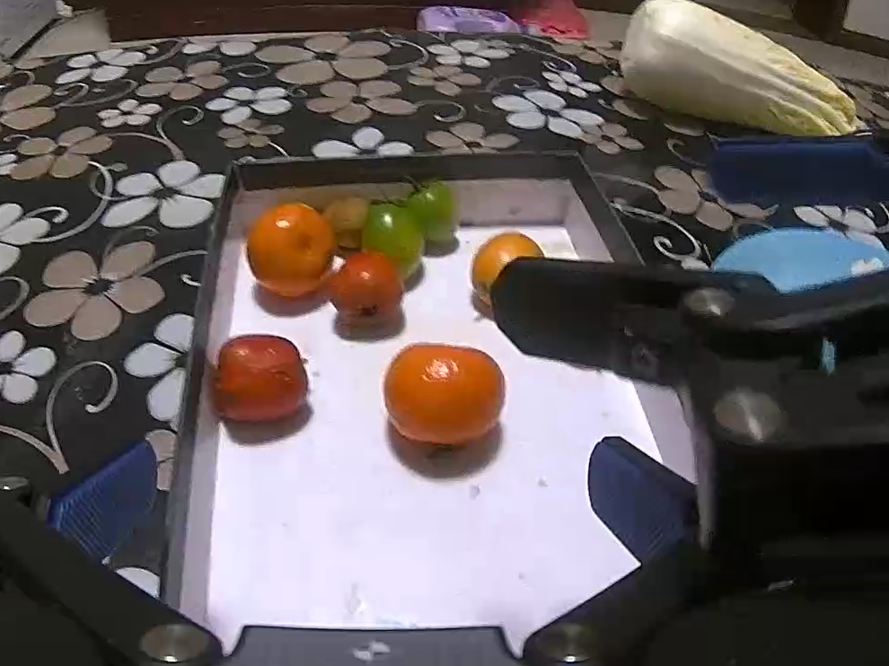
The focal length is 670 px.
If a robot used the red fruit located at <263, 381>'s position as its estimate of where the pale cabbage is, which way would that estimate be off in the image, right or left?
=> Left
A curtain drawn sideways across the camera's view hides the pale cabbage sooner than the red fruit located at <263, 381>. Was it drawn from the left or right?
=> Right
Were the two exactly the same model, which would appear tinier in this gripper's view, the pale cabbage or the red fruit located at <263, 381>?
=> The pale cabbage
